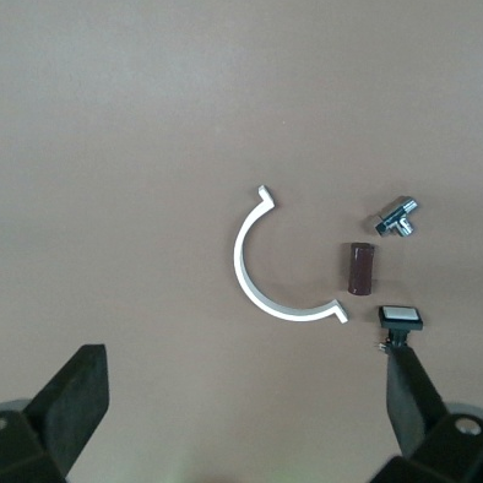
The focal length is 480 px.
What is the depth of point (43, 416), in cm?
11.4
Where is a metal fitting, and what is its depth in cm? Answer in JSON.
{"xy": [399, 216], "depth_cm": 58.1}
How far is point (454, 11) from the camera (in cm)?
55.5
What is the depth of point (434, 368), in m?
0.624
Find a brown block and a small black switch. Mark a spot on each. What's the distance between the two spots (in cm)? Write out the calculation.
Brown block: at (358, 269), depth ≈ 58.6 cm
Small black switch: at (399, 319), depth ≈ 58.5 cm
Offset across the image ≈ 8.0 cm
Depth offset = 58.6 - 58.5 = 0.1 cm
Total distance = sqrt(offset across the image^2 + depth offset^2) = sqrt(8.0^2 + 0.1^2) = 8.0 cm
